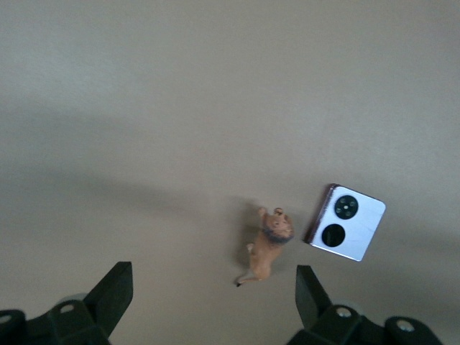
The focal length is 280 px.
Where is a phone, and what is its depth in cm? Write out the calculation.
Position in the image: (347, 221)
Endpoints: (332, 252), (358, 192)
Apparent span = √((358 − 332)² + (252 − 192)²) = 65 px
Actual span ≈ 8.4 cm
Depth = focal length × actual span / apparent span = 280 × 8.4 / 65 = 36.2 cm
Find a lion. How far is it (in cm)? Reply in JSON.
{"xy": [269, 245], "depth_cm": 30.5}
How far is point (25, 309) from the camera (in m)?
0.366
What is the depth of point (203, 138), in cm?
34.2
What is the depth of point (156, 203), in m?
0.352
